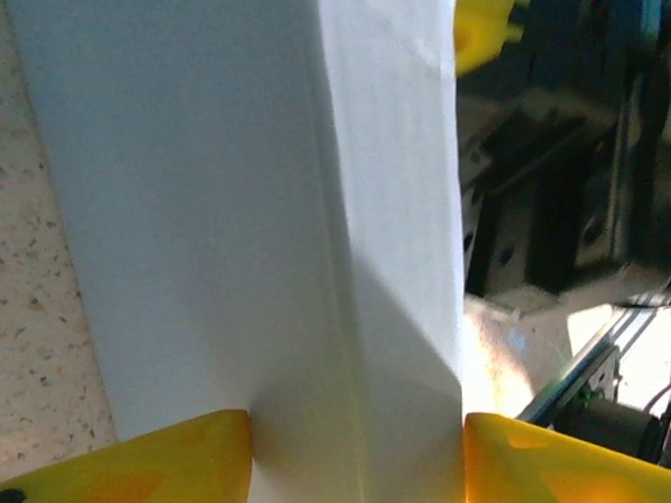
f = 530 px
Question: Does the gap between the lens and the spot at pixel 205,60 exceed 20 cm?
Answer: no

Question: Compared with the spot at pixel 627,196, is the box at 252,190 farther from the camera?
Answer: no

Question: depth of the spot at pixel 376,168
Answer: Looks like 6.9 cm.

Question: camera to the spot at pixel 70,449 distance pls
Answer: 17.4 cm.

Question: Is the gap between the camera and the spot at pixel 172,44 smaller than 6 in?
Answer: yes

